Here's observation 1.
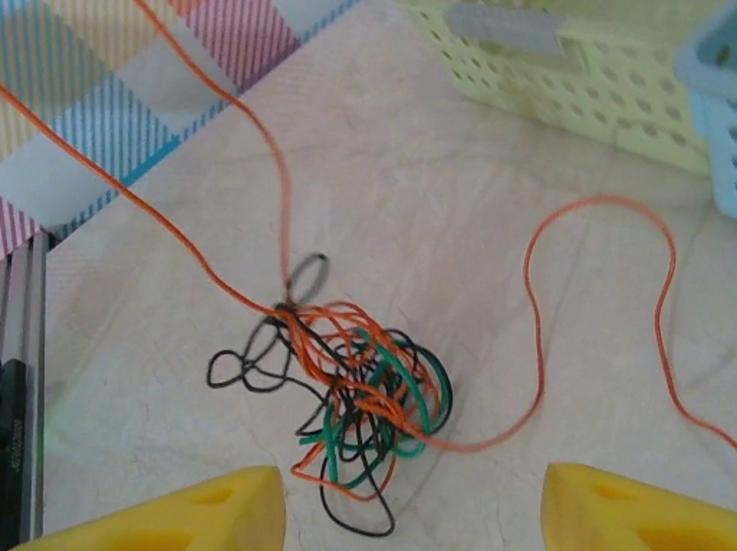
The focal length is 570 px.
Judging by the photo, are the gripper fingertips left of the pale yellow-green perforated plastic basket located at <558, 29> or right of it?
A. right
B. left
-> B.
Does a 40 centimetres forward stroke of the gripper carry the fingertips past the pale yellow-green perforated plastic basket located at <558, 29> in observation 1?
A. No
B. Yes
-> B.
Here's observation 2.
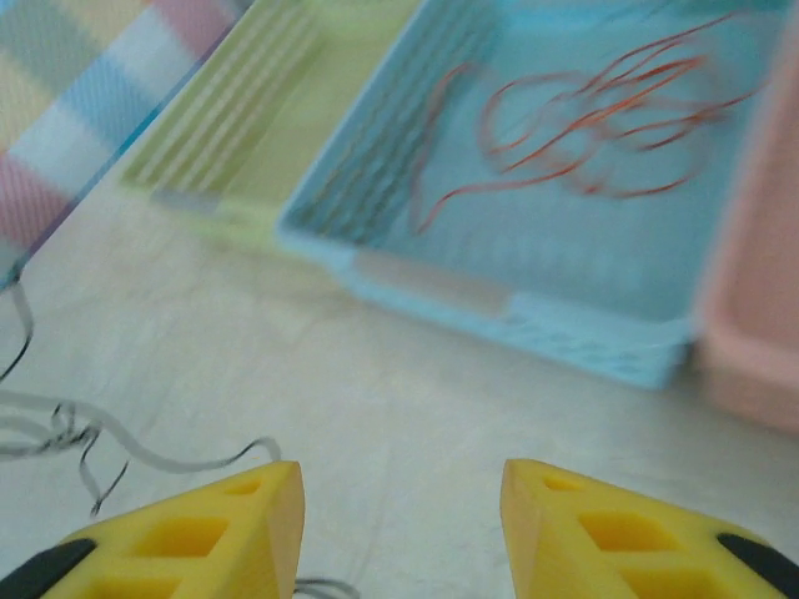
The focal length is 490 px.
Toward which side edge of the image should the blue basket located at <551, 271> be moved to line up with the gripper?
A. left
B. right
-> A.
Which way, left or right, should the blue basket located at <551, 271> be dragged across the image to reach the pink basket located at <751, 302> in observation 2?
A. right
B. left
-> A.
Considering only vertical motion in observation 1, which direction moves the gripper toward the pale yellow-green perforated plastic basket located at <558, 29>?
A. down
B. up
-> B.
